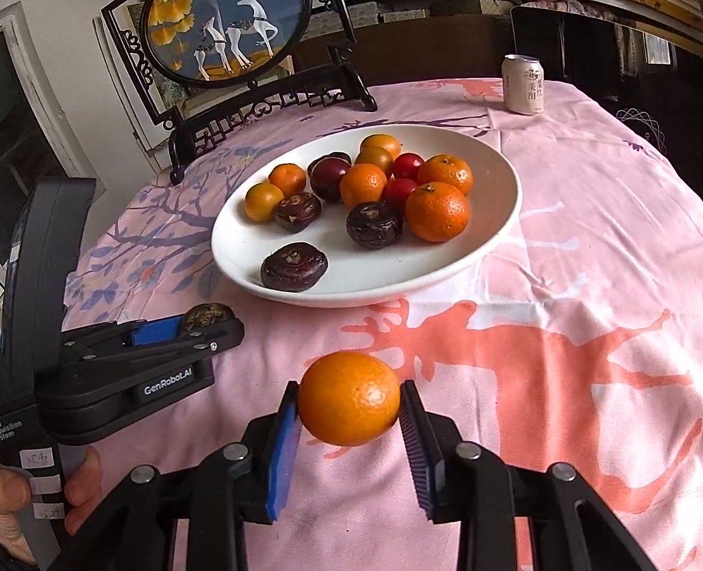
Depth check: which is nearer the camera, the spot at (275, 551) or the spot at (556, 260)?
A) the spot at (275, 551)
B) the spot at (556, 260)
A

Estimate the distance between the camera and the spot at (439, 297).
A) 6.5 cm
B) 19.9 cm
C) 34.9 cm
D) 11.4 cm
B

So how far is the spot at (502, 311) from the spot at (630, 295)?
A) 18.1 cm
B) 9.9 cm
B

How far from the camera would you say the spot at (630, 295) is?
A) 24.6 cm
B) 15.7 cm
B

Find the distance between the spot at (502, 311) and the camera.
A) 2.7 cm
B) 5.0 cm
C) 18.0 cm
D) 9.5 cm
C

